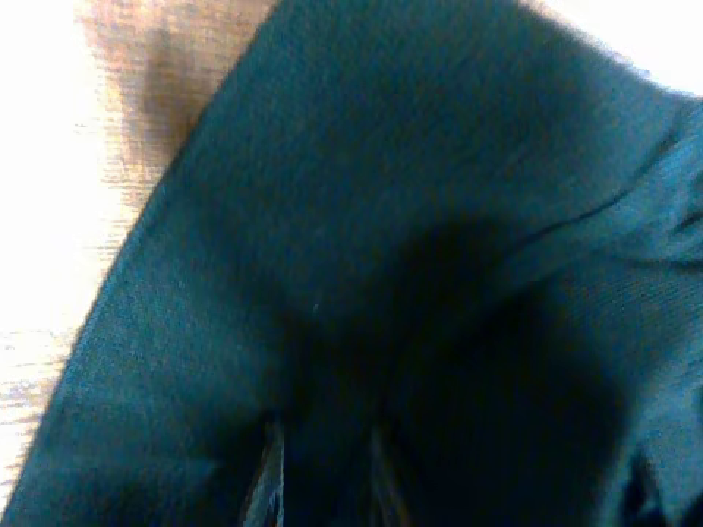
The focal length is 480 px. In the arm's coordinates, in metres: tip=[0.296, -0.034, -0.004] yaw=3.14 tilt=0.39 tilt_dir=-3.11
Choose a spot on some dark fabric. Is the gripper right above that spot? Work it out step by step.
Dark fabric: at (463, 248)
Going straight down, the gripper lands at: (326, 431)
Error right in the image: about 0.033 m
Error up in the image: about 0.033 m
Image right, in the arm's axes = (cos(yaw), sin(yaw)) = (cos(3.14), sin(3.14)) = (-1.000, 0.002)
Image up, in the arm's axes = (-sin(yaw), cos(yaw)) = (-0.002, -1.000)
Move = error right * image right + error up * image up = 0.033 * (-1.000, 0.002) + 0.033 * (-0.002, -1.000) = (-0.033, -0.033) m
Target = tip + move = (0.296, -0.034) + (-0.033, -0.033) = (0.263, -0.067) m
Length of the move = sqrt((-0.033)^2 + (-0.033)^2) = 0.047 m
Lined up (within 0.02 m)? 0.047 >= 0.02, so no
